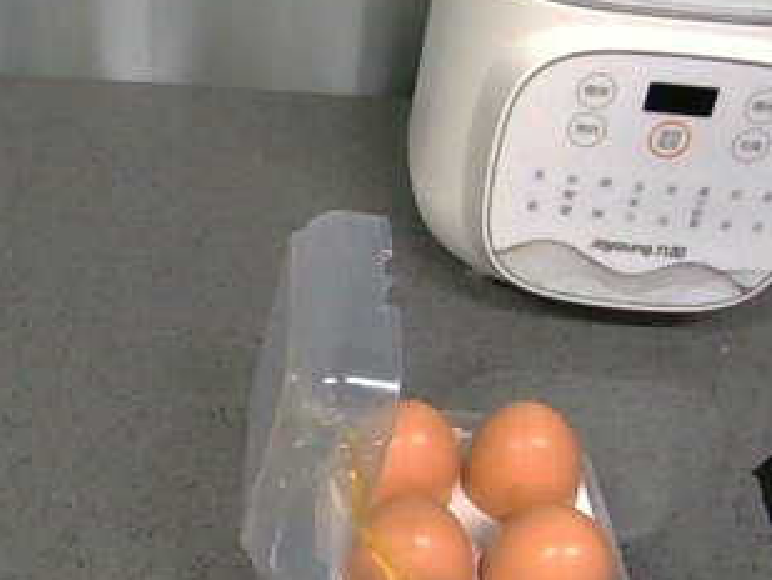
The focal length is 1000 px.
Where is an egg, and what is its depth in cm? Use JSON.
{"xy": [548, 576], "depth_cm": 31.2}
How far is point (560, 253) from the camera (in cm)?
47.7
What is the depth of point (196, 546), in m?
0.38
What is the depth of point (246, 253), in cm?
55.4
